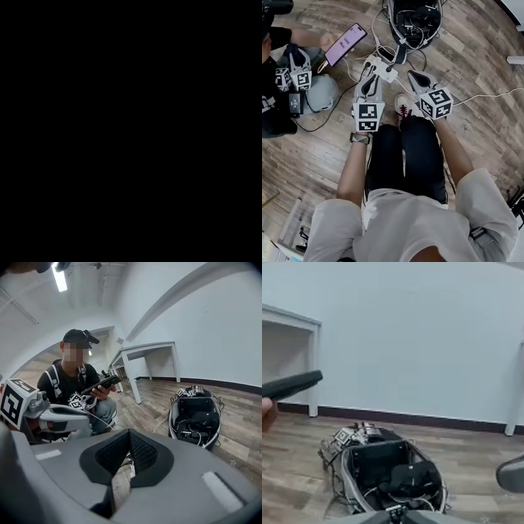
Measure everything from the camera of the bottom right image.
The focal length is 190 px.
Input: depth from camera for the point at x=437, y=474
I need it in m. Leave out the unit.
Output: 0.603
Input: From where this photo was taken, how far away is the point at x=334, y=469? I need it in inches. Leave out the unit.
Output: 29.6
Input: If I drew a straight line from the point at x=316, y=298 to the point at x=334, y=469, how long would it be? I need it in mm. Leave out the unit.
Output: 1315
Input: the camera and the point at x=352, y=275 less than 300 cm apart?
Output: Yep
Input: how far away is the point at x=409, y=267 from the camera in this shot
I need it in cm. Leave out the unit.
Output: 131.4
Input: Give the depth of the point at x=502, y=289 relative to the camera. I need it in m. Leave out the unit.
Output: 1.267
